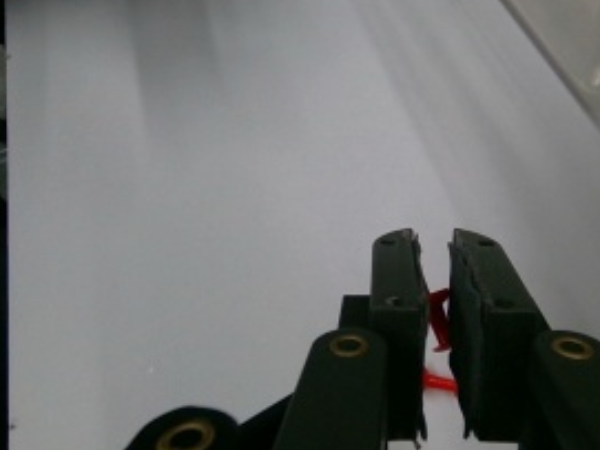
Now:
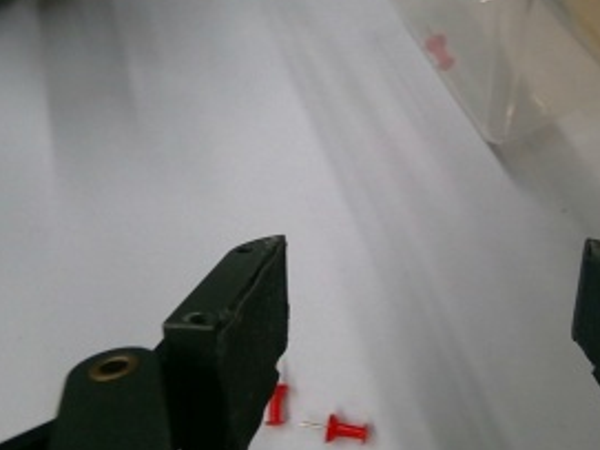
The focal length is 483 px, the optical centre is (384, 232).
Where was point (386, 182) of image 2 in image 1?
[469, 138]
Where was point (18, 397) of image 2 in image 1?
[117, 337]
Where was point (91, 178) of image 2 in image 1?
[177, 134]
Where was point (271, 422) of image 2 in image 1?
hidden
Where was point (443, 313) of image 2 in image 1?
[531, 269]
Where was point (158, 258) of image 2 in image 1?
[243, 210]
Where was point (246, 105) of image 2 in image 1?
[325, 62]
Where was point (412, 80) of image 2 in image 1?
[495, 36]
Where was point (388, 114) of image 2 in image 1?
[470, 70]
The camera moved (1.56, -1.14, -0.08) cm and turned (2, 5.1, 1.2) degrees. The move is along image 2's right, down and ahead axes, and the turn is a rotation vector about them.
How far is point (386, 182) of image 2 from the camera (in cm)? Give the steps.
In image 1: (469, 138)
Lens distortion: small
Corrected for the turn = (469, 138) rotated by (-2, -5.1, -1.2) degrees = (423, 155)
Disparity in x = 423 - 386 = 37 px
Pixels from centre = 423 - 384 = 39 px
Depth = (focal length · move right - pixels from centre · move ahead) / disparity = (483 · 1.56 - 39 · (-0.08)) / 37 = (753.48 - (-3.12)) / 37 = 756.6 / 37 = 20.4 cm
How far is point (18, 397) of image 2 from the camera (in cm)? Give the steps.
In image 1: (117, 337)
Lens distortion: small
Corrected for the turn = (117, 337) rotated by (-2, -5.1, -1.2) degrees = (58, 368)
Disparity in x = 58 - 18 = 40 px
Pixels from centre = 58 - 384 = -326 px
Depth = (focal length · move right - pixels from centre · move ahead) / disparity = (483 · 1.56 - (-326) · (-0.08)) / 40 = (753.48 - 26.08) / 40 = 727.4 / 40 = 18.2 cm
